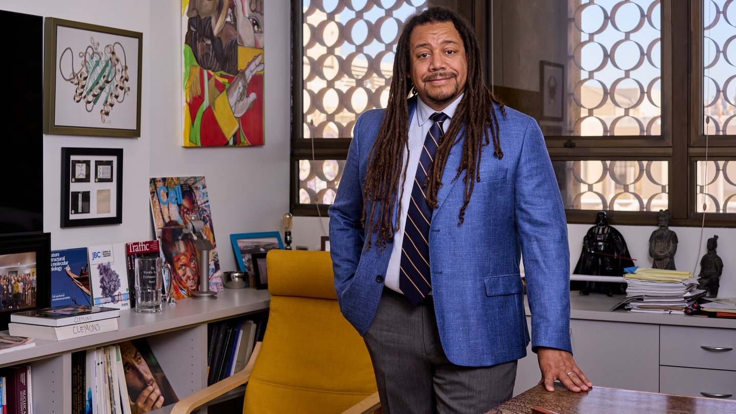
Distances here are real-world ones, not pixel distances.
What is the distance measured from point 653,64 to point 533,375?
142 centimetres

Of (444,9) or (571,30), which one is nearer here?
(444,9)

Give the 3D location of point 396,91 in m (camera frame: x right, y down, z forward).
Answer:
(0.07, -0.30, 1.93)

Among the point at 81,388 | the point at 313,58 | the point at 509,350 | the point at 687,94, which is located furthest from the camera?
the point at 313,58

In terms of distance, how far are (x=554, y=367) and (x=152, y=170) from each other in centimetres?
202

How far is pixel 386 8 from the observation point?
367 cm

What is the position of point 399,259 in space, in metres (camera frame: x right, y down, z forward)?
(0.08, 0.13, 1.78)

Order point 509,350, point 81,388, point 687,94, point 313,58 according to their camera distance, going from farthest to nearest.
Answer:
point 313,58
point 687,94
point 81,388
point 509,350

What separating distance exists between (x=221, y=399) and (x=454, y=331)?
56.5 inches

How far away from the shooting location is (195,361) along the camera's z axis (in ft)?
9.13

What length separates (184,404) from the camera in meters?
2.41

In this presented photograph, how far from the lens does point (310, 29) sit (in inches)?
151

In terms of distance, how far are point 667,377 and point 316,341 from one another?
1.31m

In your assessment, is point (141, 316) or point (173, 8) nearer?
point (141, 316)

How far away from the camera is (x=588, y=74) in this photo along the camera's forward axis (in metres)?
3.30

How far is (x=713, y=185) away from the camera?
10.1ft

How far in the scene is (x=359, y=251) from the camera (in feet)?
6.66

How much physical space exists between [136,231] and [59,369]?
0.76 meters

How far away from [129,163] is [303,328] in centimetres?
94

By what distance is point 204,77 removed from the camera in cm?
327

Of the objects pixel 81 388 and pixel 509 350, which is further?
pixel 81 388

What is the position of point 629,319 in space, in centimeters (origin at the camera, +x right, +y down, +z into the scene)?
(98, 42, 278)

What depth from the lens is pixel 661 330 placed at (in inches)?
108
